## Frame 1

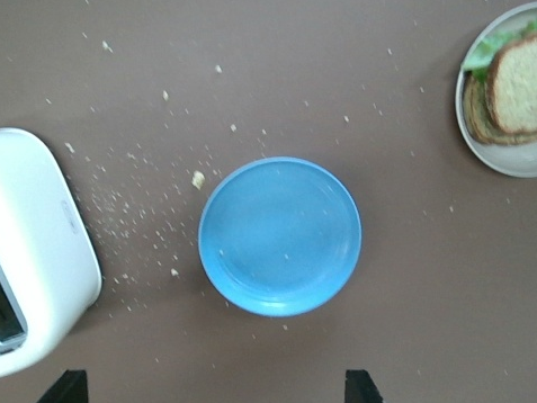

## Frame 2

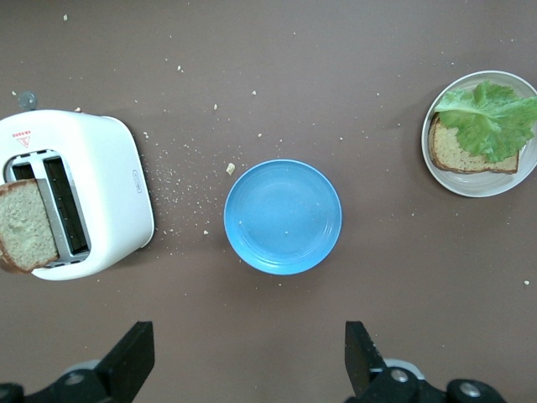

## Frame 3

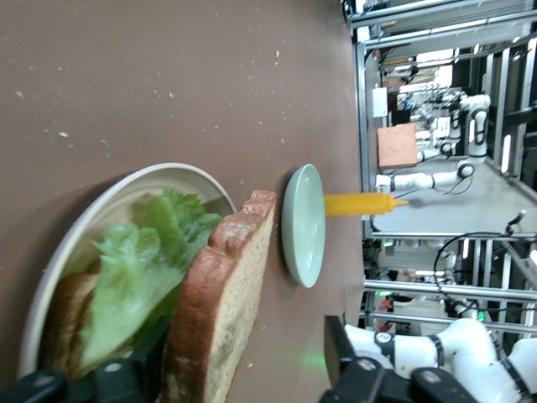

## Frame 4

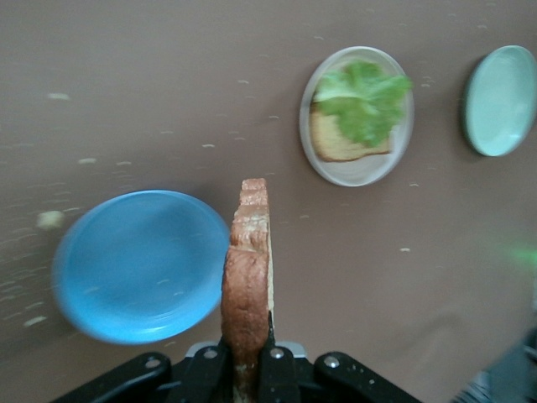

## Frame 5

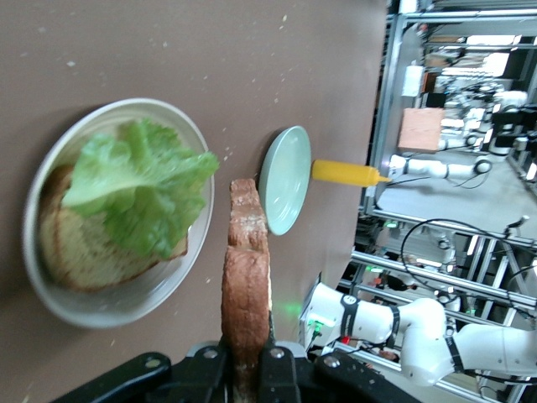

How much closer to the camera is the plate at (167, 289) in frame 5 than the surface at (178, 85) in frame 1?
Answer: 6.4 inches.
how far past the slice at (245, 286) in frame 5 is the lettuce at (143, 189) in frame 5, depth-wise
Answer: 5.6 inches.
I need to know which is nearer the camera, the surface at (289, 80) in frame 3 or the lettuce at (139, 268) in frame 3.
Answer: The lettuce at (139, 268) in frame 3.
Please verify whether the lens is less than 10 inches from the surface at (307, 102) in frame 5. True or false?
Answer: False.
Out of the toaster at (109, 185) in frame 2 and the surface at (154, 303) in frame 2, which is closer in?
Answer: The toaster at (109, 185) in frame 2.
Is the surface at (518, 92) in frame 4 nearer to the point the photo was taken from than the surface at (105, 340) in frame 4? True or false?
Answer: False.
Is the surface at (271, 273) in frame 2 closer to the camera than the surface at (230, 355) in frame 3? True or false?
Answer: False.
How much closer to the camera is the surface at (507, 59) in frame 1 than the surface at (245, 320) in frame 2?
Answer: 4.8 inches.
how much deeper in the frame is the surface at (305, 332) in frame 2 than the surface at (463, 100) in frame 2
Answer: 4.2 inches.
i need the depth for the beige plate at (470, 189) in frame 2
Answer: 21.2 inches.
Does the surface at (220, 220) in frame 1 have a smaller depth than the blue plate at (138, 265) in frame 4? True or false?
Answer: False.
